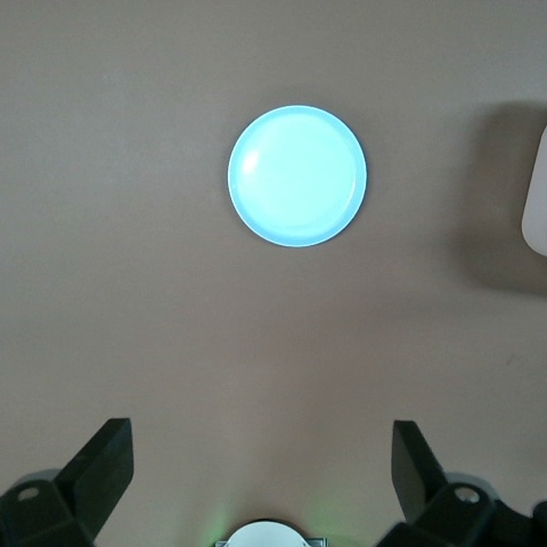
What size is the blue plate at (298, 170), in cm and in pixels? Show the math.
Real span ≈ 18.5 cm
Opposite edges: (297, 106), (297, 246)
Span in the image = 246 - 106 = 140 px
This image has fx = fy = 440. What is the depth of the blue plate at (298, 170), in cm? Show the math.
Distance from the camera = focal length · real span / span in the image = 440 · 18.5 / 140 = 58.1 cm
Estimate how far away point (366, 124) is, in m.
0.592
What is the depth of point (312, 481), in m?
0.706
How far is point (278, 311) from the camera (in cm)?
64.9
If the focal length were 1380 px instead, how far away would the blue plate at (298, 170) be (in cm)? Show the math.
Distance from the camera = focal length · real span / span in the image = 1380 · 18.5 / 140 = 182.4 cm
